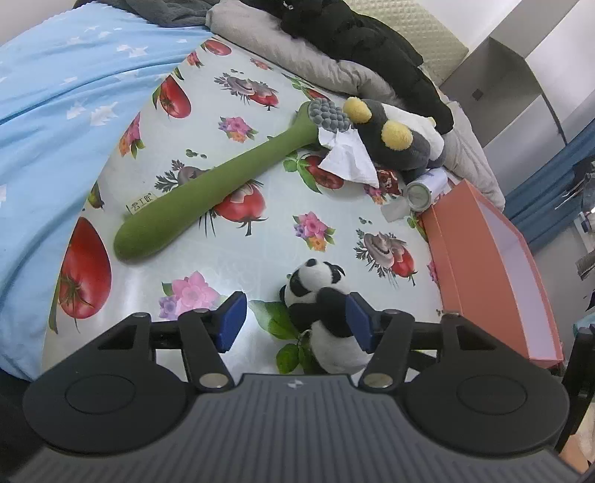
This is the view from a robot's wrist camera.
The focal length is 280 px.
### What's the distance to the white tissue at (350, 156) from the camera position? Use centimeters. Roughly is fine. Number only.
39

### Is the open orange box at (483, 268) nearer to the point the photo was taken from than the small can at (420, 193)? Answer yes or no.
Yes

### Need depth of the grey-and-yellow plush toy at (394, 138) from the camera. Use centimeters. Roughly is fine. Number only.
43

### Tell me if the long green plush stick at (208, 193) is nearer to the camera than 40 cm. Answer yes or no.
Yes

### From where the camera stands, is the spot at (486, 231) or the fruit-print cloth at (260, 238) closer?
fruit-print cloth at (260, 238)

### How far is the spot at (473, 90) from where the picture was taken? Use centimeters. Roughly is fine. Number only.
174

